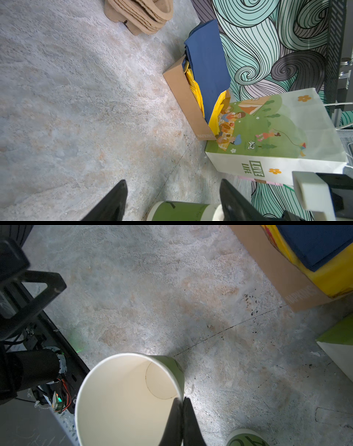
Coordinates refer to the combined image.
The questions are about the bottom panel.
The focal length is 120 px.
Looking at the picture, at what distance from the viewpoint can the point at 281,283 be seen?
0.535 feet

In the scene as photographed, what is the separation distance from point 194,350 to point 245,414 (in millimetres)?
116

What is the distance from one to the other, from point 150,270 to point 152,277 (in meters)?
0.014

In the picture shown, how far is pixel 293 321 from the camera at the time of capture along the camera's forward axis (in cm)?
17.5

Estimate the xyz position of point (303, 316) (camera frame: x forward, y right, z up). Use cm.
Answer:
(17.3, 17.0, 2.3)

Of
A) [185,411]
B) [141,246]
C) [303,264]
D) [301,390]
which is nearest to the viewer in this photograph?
[185,411]

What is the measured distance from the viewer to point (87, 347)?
0.825ft

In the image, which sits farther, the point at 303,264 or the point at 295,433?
the point at 295,433

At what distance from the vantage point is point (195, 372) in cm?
20.4

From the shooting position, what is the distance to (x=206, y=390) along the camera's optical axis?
0.655 feet

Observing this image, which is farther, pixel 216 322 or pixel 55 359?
pixel 55 359

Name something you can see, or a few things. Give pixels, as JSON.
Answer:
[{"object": "lidless green cup", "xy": [122, 397]}]

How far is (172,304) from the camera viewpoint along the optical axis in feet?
0.702

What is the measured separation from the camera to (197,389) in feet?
0.665

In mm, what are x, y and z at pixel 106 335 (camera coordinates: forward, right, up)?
(243, -148, -3)

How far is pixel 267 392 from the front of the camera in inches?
7.13

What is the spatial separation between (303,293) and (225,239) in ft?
0.430

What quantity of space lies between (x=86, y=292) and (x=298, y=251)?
0.347 m
